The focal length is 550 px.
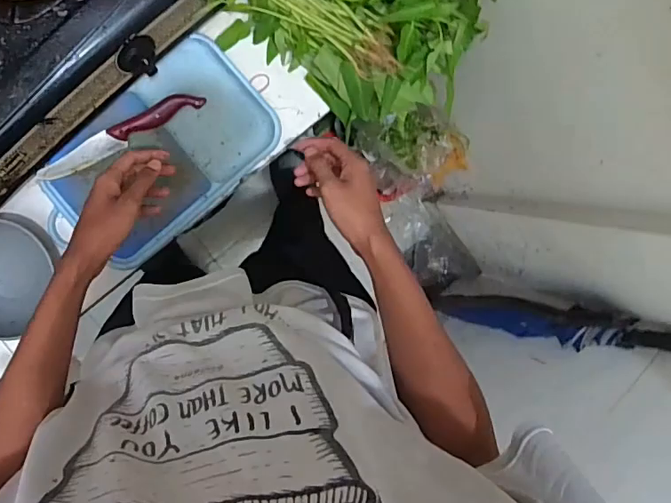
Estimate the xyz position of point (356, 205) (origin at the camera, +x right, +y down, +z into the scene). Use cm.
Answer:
(2.3, -4.8, 58.7)

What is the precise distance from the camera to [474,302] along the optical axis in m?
1.486

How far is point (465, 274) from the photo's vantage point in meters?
1.676

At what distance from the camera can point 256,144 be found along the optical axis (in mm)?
734

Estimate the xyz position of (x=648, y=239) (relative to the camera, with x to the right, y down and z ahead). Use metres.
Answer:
(0.559, 0.001, 0.858)

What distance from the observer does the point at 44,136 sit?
59.2 cm

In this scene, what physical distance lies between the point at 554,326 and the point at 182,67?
93.4cm

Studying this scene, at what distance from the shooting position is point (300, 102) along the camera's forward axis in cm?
74.7

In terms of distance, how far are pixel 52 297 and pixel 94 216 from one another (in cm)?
9.4

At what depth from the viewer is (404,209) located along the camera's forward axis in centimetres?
165.0

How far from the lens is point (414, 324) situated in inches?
20.40

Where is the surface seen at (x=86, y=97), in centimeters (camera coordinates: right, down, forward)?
(-30.6, -18.7, 60.6)

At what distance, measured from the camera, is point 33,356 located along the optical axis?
0.427 metres

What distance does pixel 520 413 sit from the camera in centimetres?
117.7

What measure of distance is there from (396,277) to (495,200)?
2.763ft
